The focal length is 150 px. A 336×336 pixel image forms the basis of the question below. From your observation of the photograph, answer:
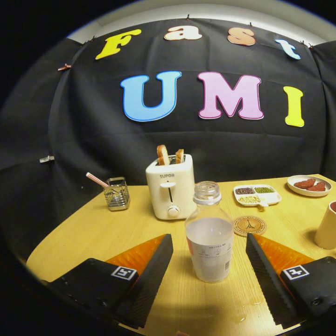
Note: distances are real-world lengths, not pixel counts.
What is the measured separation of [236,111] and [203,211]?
68.9 cm

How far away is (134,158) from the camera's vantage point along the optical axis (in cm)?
74.0

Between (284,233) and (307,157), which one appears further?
(307,157)

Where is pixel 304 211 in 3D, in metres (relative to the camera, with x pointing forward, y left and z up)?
(0.287, -0.376, -0.147)

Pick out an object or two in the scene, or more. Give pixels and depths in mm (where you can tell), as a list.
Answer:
- wooden table (106, 233): 358 mm
- white toaster (170, 192): 357 mm
- round brown coaster (250, 226): 300 mm
- small glass holder (117, 193)

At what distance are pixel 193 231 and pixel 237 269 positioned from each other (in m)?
0.154

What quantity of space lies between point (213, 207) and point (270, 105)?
81.1 centimetres

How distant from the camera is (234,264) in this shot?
203 mm

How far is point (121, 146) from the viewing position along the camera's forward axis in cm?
72.9

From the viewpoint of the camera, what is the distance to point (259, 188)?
48.3 cm

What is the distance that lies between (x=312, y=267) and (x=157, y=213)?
15.04 inches

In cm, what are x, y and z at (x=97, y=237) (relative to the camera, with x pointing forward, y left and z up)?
(33.8, 20.4, -20.1)

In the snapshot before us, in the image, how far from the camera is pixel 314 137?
63.7 cm

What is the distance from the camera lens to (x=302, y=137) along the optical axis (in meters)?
0.645

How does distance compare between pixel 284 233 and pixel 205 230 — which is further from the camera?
pixel 284 233

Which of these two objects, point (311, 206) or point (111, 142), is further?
point (111, 142)

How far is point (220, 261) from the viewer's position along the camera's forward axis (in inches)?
5.94

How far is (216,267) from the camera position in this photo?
0.508 ft
